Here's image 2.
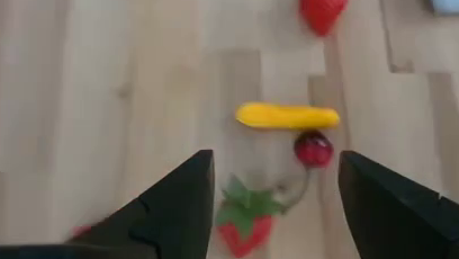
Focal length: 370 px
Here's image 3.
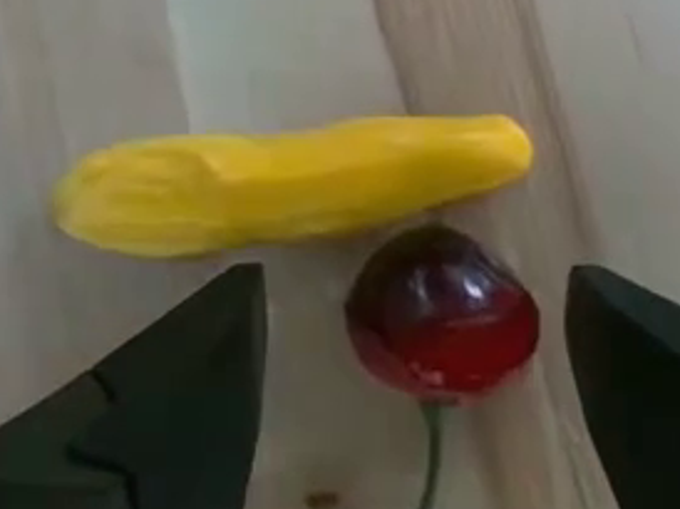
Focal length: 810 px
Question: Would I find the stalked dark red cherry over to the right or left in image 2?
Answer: right

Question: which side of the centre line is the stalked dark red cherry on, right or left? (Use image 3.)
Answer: right

